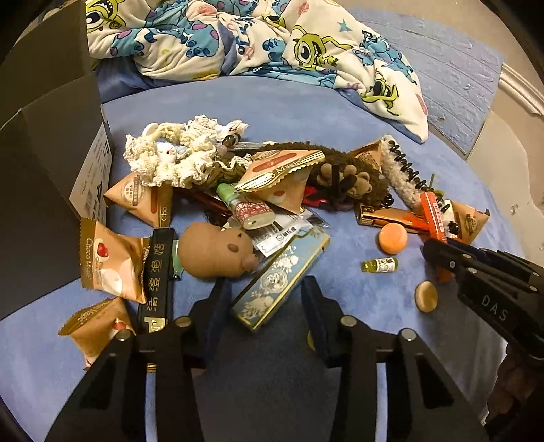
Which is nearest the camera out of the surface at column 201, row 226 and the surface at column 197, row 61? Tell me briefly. the surface at column 201, row 226
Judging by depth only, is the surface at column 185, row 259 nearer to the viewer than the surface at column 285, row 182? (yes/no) Yes.
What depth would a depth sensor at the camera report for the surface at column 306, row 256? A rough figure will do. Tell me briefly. It's roughly 13 cm from the lens.
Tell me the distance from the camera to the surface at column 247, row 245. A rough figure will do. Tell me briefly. 11 cm or so.
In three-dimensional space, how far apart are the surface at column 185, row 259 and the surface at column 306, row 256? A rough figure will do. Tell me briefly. Best guess: 7 cm.
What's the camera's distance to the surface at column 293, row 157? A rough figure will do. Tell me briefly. Roughly 13 cm.
